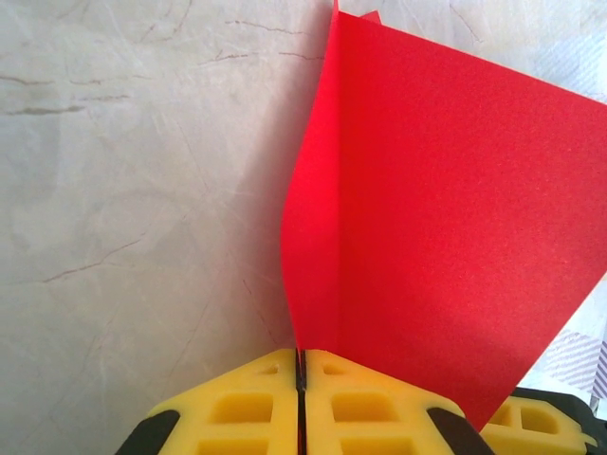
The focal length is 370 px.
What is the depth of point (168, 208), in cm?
7.5
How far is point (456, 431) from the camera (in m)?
0.056
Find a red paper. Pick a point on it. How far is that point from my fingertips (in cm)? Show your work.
Where the fingertips would meet: pixel (301, 369), depth ~ 9.3 cm
Red paper: pixel (446, 220), depth ~ 9.3 cm
Forward = object depth - fingertip depth = 9.3 - 9.3 = 0.0 cm
Right of the fingertips ~ 3.6 cm
Down from the fingertips ~ -3.7 cm
Total distance = sqrt(forward**2 + right**2 + down**2) = sqrt(0.0**2 + 3.6**2 + (-3.7)**2) = 5.2 cm
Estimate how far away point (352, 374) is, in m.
0.075
